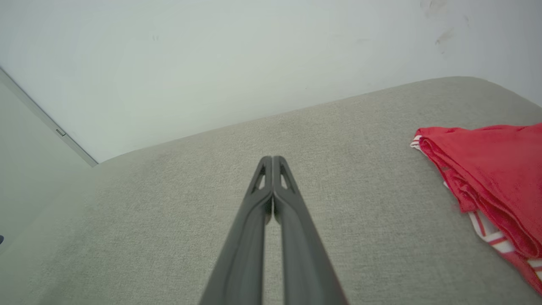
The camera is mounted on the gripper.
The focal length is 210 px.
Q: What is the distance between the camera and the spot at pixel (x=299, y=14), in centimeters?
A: about 51.7 cm
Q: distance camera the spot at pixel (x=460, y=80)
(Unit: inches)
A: about 15.5 in
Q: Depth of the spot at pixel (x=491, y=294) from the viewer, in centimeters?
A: about 14.6 cm
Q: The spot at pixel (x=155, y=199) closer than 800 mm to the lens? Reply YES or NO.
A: YES
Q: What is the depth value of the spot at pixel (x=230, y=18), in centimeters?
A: about 53.9 cm
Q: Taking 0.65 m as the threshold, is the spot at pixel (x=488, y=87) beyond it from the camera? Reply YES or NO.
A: NO
